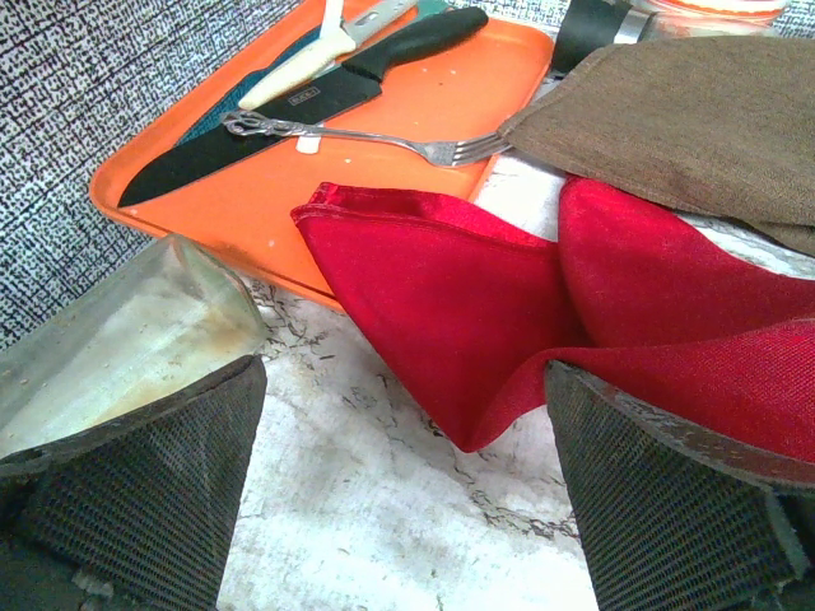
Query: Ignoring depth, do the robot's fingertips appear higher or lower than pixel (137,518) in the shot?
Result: higher
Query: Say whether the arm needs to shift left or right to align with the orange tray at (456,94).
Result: right
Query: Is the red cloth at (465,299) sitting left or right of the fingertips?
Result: right
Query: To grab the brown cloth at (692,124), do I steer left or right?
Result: right
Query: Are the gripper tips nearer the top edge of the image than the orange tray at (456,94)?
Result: no
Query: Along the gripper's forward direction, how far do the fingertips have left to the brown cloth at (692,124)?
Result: 16.5 cm
